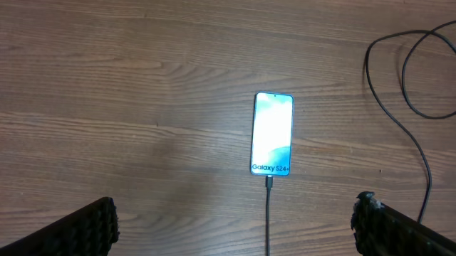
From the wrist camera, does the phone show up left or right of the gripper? Right, judging by the image.
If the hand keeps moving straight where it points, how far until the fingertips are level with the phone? 342 millimeters from the fingertips.
